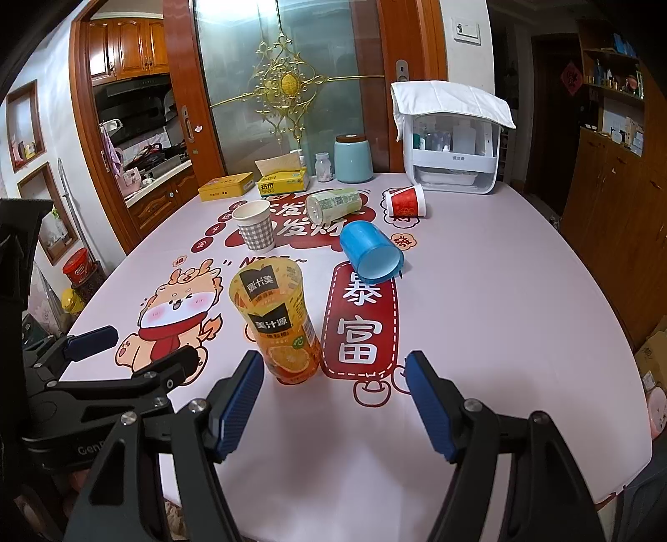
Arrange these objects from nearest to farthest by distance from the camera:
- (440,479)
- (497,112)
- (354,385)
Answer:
1. (440,479)
2. (354,385)
3. (497,112)

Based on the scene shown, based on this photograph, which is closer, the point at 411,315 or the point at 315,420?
the point at 315,420

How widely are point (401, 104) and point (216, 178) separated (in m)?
0.679

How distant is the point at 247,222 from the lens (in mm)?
406

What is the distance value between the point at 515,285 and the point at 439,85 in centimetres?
49.6

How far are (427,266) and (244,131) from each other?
77.1 cm

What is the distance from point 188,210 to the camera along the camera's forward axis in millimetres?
733

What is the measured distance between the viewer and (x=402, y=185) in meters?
0.655

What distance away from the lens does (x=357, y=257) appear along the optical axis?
1.137 ft

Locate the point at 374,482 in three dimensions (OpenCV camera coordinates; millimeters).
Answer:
(37, 176, 180)

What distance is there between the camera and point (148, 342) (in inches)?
12.75

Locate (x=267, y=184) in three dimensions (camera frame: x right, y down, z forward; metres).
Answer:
(-0.188, -0.289, 0.658)

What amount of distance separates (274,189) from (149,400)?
2.228ft

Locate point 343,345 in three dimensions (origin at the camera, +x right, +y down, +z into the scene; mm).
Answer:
(11, 70, 299)

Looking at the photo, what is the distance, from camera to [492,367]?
0.811ft

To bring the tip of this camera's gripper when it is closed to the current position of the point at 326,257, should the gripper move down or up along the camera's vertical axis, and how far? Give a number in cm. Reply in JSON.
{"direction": "up", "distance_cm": 8.8}

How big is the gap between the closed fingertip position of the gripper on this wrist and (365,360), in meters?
0.162

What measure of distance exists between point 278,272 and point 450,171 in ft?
1.848

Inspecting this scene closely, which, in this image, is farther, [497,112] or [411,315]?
[497,112]

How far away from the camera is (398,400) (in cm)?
23.9

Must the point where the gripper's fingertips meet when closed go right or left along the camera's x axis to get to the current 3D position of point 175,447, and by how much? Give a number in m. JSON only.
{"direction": "left", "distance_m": 0.049}

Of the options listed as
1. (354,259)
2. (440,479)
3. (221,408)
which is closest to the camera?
(221,408)

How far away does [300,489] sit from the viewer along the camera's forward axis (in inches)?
7.06

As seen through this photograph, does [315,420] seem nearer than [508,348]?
Yes

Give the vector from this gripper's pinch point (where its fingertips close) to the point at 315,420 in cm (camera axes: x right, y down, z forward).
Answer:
(-2.0, 9.8, 10.3)

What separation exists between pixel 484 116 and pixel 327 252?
1.586 feet

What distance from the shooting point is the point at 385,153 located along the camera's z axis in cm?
73.5
